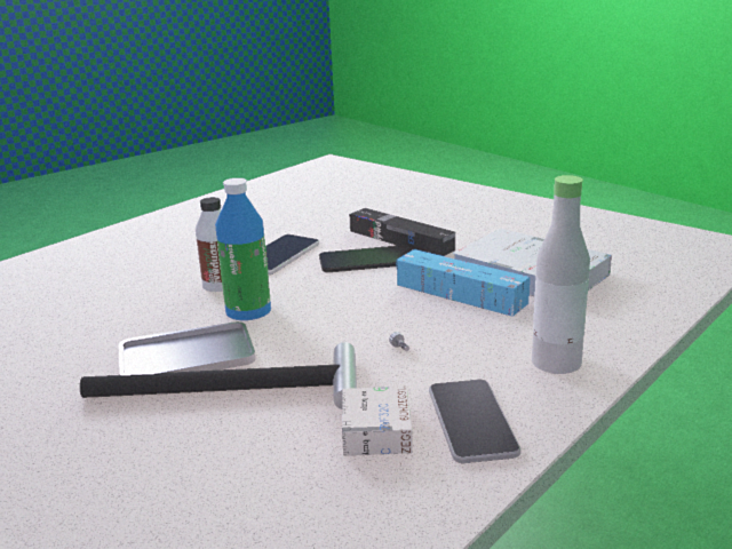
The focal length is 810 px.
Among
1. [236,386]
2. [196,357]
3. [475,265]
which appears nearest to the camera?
[236,386]

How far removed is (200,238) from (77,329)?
0.214 m

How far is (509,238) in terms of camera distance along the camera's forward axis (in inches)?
50.21

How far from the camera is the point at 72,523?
2.451 ft

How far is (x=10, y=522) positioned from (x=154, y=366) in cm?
28.6

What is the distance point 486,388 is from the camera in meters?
0.920

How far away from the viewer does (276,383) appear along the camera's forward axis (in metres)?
0.937

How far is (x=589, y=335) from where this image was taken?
1042mm

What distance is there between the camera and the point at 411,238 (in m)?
1.327

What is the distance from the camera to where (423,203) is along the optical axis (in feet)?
5.102

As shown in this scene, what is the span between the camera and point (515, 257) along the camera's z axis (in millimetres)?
1202

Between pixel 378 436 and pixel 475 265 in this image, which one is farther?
pixel 475 265

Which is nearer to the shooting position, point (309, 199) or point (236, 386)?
point (236, 386)

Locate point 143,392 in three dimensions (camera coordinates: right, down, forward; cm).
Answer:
(-25.9, 13.8, 93.7)

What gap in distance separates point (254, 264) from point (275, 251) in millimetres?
242

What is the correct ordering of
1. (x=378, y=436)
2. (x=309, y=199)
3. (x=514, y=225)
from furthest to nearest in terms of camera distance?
(x=309, y=199) > (x=514, y=225) > (x=378, y=436)

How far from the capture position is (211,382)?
935 mm

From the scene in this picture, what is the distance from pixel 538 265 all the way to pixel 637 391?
192mm

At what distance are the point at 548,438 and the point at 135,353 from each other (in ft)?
1.733

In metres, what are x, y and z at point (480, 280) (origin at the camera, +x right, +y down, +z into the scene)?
(0.158, 0.009, 1.110)

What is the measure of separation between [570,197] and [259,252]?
426 mm

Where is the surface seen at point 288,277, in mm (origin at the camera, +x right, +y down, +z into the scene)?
(-120, 4, 1251)

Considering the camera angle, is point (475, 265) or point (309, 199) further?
point (309, 199)
